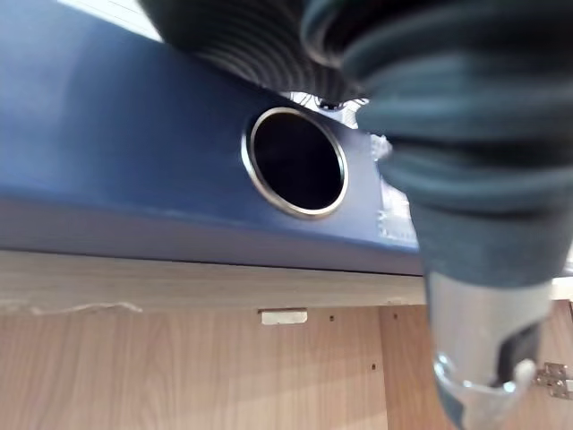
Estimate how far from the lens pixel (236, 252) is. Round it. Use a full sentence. The z-distance from the camera to pixel (236, 252) is 9 centimeters.
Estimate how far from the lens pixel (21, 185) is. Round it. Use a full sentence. The z-distance from the camera to pixel (21, 185) is 5 centimeters.
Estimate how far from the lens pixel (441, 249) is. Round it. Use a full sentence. The z-distance from the camera to pixel (441, 249) is 7 centimeters.
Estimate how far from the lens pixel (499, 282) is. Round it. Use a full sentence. The z-distance from the camera to pixel (499, 282) is 7 centimeters.
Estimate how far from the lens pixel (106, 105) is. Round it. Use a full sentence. The z-distance from the camera to pixel (106, 105) is 6 centimeters.
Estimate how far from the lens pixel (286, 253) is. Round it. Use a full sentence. The z-distance from the camera to pixel (286, 253) is 10 centimeters.
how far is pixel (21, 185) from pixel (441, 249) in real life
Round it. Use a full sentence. Measured point to point, pixel (441, 249) and pixel (21, 185) are 9 centimeters apart.
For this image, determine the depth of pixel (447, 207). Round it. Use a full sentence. From where the picture was taken, pixel (447, 207) is about 6 centimeters away.
